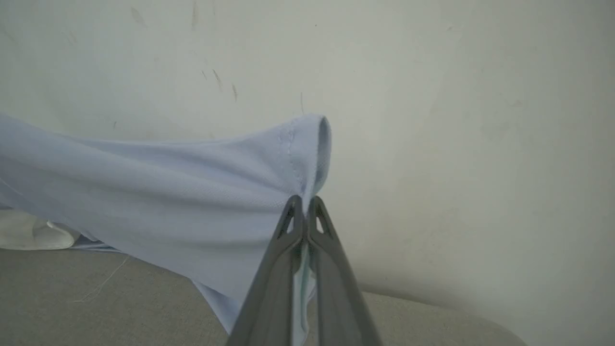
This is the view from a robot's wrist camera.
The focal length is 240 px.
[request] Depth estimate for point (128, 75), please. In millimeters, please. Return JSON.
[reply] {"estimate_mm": 309}
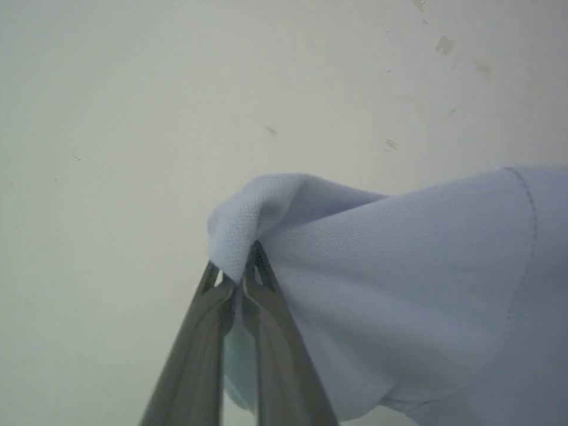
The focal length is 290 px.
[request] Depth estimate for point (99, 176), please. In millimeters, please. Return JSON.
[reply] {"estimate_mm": 347}
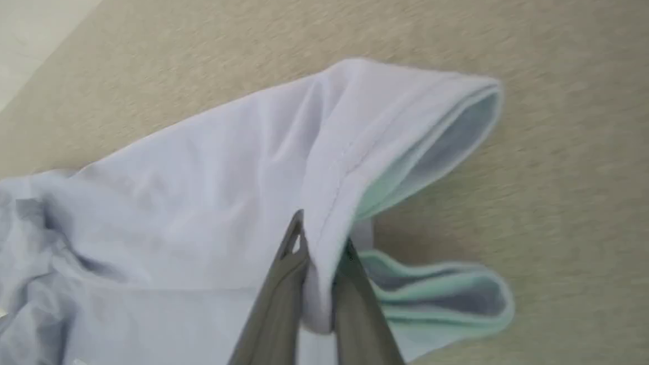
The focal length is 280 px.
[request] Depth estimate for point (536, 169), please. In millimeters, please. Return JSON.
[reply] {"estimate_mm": 118}
